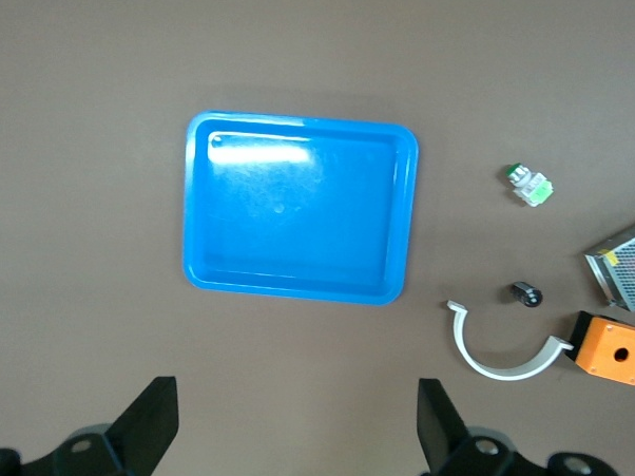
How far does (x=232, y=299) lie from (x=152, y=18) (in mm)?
433

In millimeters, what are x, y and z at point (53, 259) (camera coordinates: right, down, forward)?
(-425, 34, 657)

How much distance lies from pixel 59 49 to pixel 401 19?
50.4 centimetres

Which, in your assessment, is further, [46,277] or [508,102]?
[46,277]

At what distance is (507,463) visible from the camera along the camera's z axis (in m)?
0.097

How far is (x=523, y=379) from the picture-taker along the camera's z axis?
2.096 ft

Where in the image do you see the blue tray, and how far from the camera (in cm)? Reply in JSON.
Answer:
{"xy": [299, 290], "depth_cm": 61.5}

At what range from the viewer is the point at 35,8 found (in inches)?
23.93

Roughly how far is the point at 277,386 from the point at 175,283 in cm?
23.5

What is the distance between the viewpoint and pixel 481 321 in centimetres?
63.1

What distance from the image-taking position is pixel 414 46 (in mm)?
585

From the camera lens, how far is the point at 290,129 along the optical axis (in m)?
0.592

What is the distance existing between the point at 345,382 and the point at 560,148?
484 millimetres

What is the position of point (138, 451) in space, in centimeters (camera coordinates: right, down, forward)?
(-5.3, 6.3, 12.0)

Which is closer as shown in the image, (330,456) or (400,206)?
(400,206)

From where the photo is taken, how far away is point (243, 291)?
620 millimetres

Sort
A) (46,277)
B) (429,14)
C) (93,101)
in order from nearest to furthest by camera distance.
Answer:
(429,14), (93,101), (46,277)

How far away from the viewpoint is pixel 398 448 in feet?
2.186
